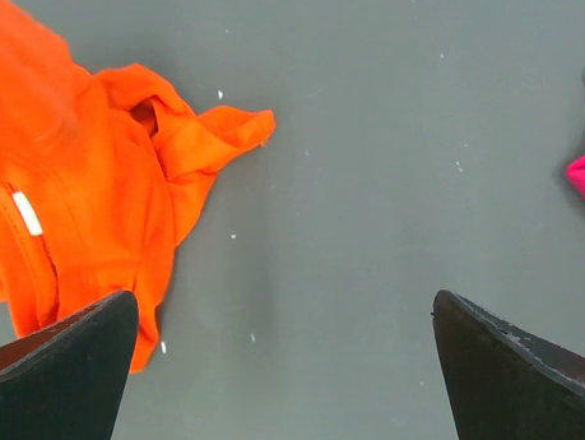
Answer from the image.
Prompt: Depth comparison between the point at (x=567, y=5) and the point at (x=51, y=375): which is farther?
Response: the point at (x=567, y=5)

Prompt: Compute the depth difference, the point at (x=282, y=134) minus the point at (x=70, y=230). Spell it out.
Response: eight centimetres

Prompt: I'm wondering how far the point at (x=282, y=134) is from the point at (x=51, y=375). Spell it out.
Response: twenty-nine centimetres

